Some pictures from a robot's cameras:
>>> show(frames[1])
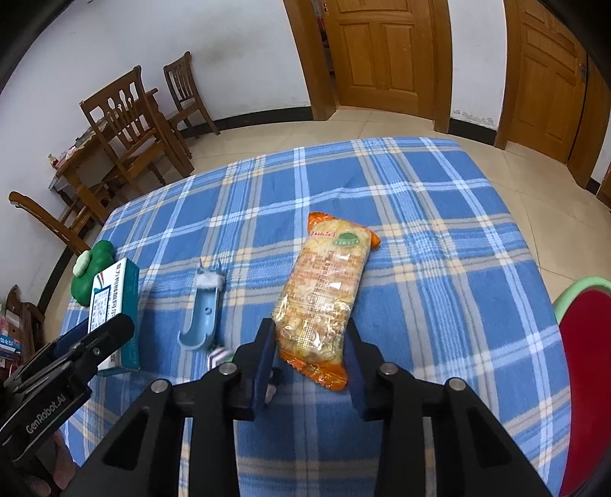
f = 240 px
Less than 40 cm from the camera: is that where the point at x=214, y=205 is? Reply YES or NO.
YES
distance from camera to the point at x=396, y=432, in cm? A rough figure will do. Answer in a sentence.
The distance from the camera to the point at x=396, y=432 is 5 cm.
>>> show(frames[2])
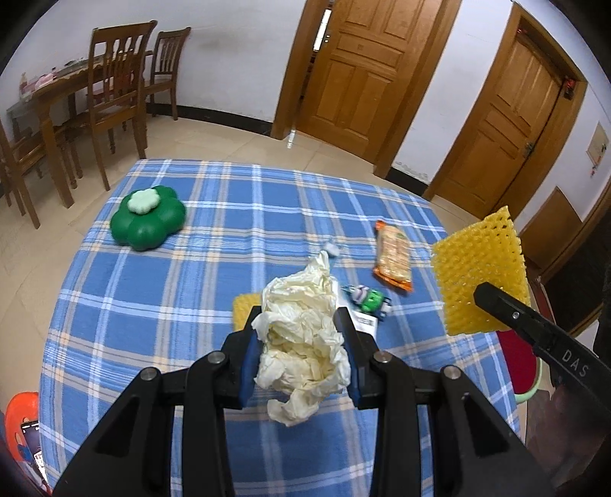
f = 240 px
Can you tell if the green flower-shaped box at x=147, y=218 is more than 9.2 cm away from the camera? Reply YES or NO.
YES
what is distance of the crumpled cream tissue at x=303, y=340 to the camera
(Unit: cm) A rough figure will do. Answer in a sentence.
The depth at the crumpled cream tissue at x=303, y=340 is 9 cm.
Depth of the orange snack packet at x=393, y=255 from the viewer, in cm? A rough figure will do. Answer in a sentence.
The depth of the orange snack packet at x=393, y=255 is 27 cm.
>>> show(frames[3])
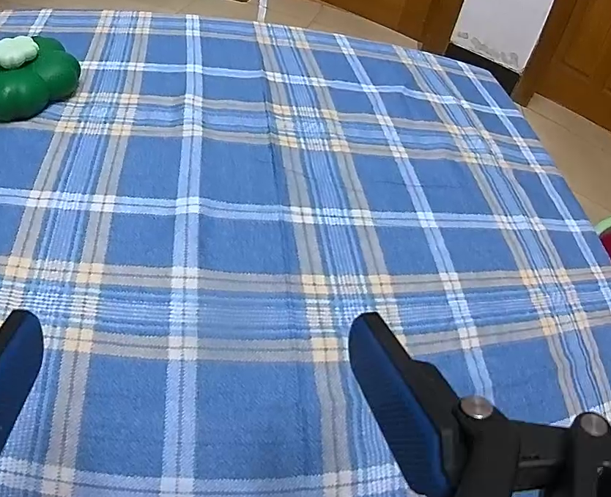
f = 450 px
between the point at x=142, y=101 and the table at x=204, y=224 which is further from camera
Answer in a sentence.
When the point at x=142, y=101 and the table at x=204, y=224 are compared by camera distance, the farther is the point at x=142, y=101.
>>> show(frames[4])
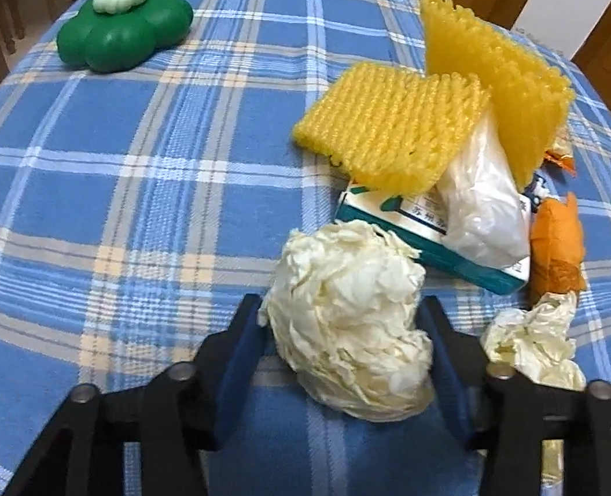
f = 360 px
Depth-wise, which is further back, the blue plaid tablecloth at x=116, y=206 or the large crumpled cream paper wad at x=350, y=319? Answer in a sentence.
Comparing the large crumpled cream paper wad at x=350, y=319 and the blue plaid tablecloth at x=116, y=206, the more distant object is the blue plaid tablecloth.
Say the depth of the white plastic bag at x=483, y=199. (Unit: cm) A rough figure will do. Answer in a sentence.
In camera coordinates, the white plastic bag at x=483, y=199 has a depth of 11 cm.
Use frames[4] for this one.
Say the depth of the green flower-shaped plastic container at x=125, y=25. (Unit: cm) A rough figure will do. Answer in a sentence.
The distance from the camera to the green flower-shaped plastic container at x=125, y=25 is 16 cm.
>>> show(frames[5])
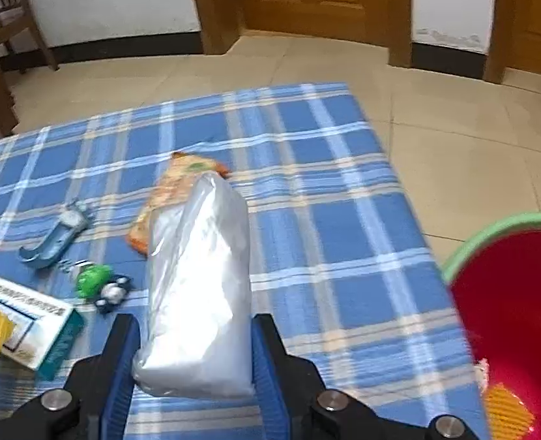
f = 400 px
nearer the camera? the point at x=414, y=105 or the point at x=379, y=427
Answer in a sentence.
For the point at x=414, y=105 versus the point at x=379, y=427, closer to the camera is the point at x=379, y=427.
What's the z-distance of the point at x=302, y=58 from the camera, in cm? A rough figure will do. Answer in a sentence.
Relative to the camera, the point at x=302, y=58 sits at a depth of 175 cm.
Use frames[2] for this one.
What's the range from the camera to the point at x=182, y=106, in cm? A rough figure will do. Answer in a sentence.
The distance between the lens and the point at x=182, y=106 is 168 cm.
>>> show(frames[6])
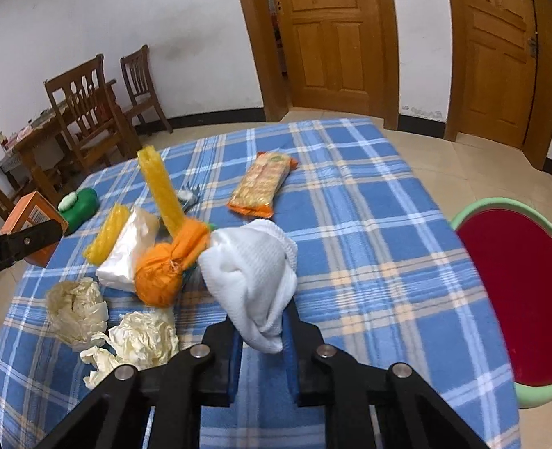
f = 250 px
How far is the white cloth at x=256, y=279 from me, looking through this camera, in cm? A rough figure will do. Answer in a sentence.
The depth at the white cloth at x=256, y=279 is 9 cm.
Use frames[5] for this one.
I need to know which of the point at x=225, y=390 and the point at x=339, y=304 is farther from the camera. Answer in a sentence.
As for the point at x=225, y=390 and the point at x=339, y=304, the farther away is the point at x=339, y=304.
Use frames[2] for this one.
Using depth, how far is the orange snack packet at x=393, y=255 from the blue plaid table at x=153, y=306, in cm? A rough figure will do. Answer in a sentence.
The distance separating the orange snack packet at x=393, y=255 and the blue plaid table at x=153, y=306 is roughly 27 cm.
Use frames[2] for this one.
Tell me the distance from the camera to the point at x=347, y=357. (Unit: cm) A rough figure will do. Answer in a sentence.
From the look of it, the point at x=347, y=357 is 8 cm from the camera.
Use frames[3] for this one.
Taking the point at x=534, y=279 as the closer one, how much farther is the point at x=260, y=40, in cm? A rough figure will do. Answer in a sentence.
The point at x=260, y=40 sits deeper in the scene than the point at x=534, y=279, by 11 cm.
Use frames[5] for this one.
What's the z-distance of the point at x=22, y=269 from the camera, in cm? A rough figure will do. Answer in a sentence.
Looking through the camera, the point at x=22, y=269 is about 27 cm away.
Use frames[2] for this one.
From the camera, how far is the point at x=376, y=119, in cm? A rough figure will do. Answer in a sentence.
The depth at the point at x=376, y=119 is 163 cm.
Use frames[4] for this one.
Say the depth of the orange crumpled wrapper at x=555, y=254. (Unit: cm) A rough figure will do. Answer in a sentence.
The orange crumpled wrapper at x=555, y=254 appears at a camera distance of 12 cm.
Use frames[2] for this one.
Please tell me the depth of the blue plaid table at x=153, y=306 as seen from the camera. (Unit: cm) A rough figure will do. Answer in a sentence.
The distance from the camera to the blue plaid table at x=153, y=306 is 18 cm.
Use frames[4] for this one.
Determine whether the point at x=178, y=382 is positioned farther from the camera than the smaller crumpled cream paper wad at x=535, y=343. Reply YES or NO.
NO
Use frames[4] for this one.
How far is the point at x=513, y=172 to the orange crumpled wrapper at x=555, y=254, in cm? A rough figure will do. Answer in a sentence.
The estimated distance from the orange crumpled wrapper at x=555, y=254 to the point at x=513, y=172 is 4 cm.
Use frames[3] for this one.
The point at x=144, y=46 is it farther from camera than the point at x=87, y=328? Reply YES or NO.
YES
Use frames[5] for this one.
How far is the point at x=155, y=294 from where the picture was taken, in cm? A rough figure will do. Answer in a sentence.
The point at x=155, y=294 is at a depth of 12 cm.
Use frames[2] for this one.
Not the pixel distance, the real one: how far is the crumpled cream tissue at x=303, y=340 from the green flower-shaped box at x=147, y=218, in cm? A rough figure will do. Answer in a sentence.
In the real scene, the crumpled cream tissue at x=303, y=340 and the green flower-shaped box at x=147, y=218 are separated by 21 cm, point to point.
